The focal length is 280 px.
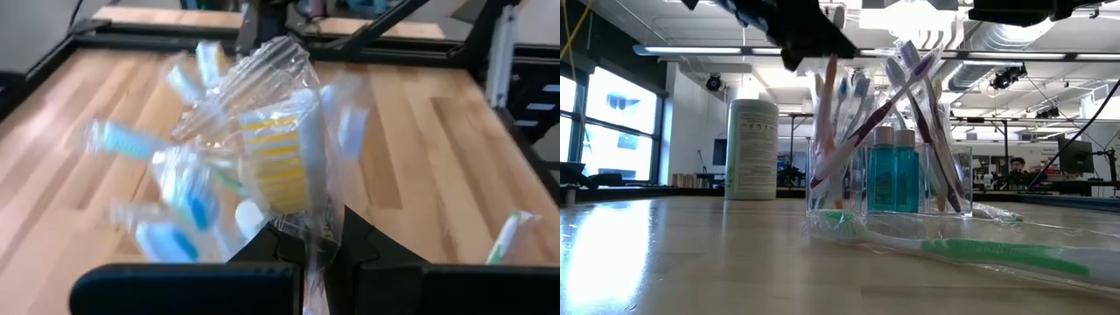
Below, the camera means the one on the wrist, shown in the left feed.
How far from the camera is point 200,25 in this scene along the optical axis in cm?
55.7

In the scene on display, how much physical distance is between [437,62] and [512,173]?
0.244 metres

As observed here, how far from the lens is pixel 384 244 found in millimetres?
66

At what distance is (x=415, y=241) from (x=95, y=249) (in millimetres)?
327

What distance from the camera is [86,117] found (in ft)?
1.328

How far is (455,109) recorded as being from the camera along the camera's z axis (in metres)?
0.439

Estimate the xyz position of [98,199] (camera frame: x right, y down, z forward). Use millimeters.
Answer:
(-208, 45, 319)

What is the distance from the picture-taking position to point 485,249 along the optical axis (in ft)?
0.956

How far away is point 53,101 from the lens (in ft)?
1.394

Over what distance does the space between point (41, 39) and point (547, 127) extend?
10.083ft

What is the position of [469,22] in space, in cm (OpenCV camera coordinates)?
(32.7, -24.0, 48.8)

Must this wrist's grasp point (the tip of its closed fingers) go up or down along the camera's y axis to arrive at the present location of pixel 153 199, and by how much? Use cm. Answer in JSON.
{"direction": "down", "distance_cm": 2.7}

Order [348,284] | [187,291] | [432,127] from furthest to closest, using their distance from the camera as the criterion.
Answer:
1. [432,127]
2. [348,284]
3. [187,291]

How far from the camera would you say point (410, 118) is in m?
0.422

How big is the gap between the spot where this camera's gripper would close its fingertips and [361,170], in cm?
26.5

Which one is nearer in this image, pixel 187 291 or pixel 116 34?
pixel 187 291

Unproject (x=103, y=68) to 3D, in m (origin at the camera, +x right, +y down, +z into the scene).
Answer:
(-0.312, -0.160, 0.488)

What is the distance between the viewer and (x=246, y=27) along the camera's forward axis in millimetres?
534

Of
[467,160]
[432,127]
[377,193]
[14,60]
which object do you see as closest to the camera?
[377,193]

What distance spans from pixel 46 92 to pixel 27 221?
0.243m

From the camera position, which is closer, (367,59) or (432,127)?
(432,127)

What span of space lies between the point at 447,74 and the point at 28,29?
313.0 cm

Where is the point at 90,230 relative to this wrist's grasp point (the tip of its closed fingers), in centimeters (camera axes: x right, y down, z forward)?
(-21.1, 5.5, 18.5)

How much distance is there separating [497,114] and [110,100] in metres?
0.596

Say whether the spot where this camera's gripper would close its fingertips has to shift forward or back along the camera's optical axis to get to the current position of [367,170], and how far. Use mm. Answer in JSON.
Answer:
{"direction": "forward", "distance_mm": 248}

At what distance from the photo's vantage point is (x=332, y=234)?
74 millimetres
